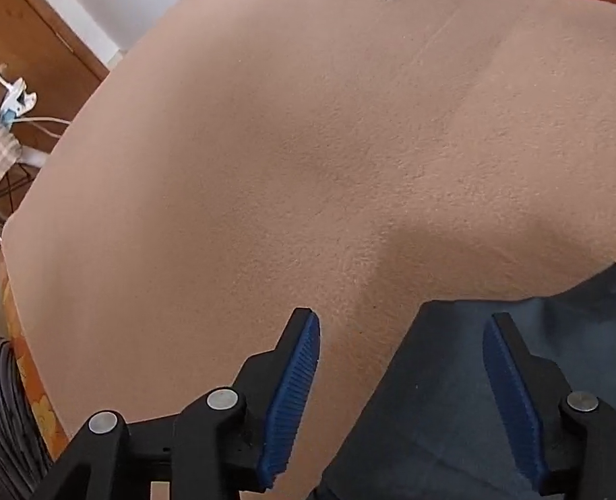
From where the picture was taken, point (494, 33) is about 25.4 cm away.
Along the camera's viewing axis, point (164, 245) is 31.8 cm out.
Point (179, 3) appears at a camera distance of 60.3 cm.
